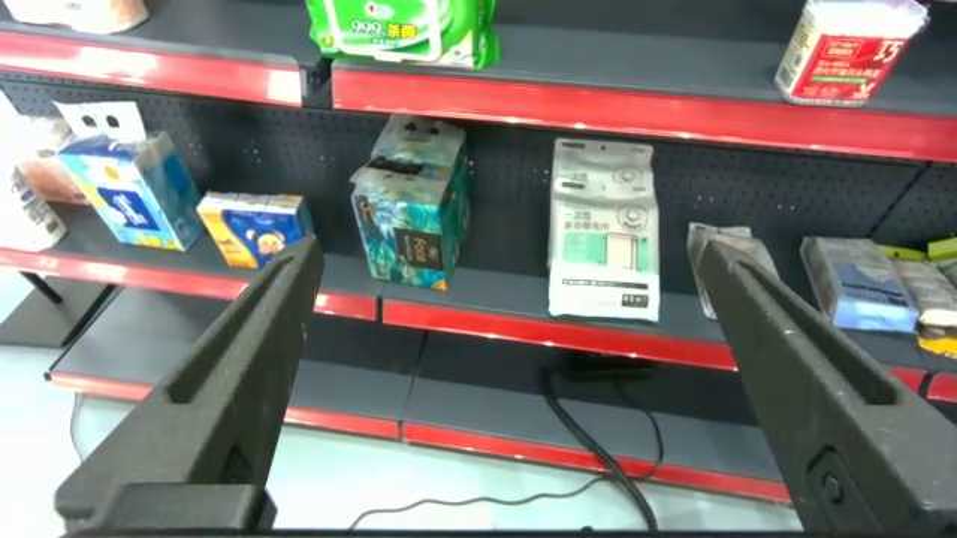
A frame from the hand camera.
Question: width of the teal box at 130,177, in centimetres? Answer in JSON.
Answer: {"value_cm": 16.8}

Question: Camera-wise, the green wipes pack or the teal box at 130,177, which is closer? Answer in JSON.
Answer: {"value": "green wipes pack"}

